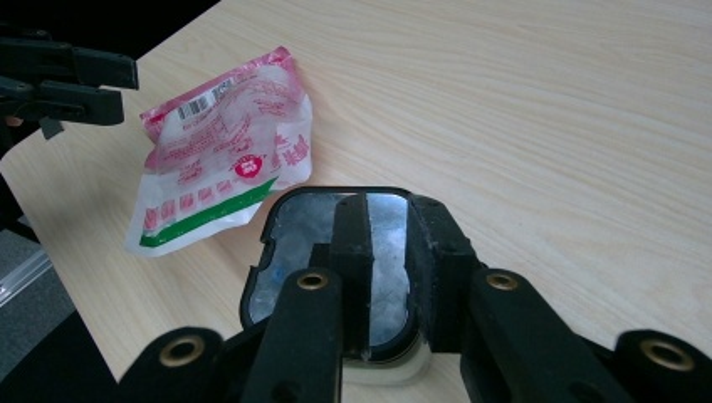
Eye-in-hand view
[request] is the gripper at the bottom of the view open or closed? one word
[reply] open
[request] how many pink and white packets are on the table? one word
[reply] one
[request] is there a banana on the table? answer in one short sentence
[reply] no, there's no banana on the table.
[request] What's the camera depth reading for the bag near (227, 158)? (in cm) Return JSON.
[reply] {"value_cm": 26.4}
